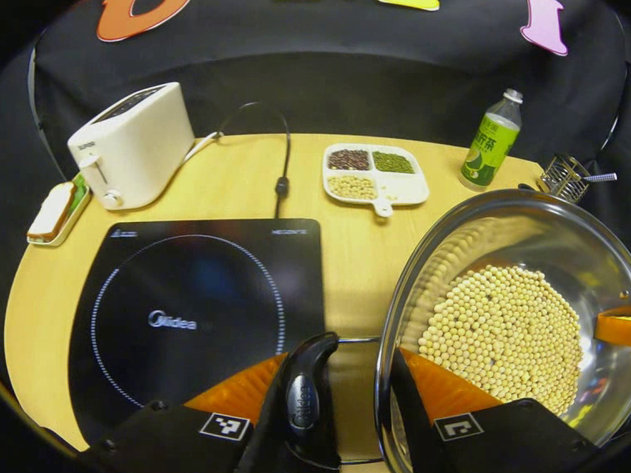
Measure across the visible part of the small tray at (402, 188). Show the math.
True size ≈ 15.3 cm
Edges: (322, 176), (425, 183)
Size in pixels = √((425 - 322)² + (183 - 176)²) = 103 px
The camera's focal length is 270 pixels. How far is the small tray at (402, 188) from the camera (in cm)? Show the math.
Distance from the camera = focal length × true size / size in pixels = 270 × 15.3 / 103 = 40.1 cm
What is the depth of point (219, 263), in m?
0.221
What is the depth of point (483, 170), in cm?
37.0
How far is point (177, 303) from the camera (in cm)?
18.6
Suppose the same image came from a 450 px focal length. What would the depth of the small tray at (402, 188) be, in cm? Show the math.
Distance from the camera = focal length × true size / size in pixels = 450 × 15.3 / 103 = 66.8 cm
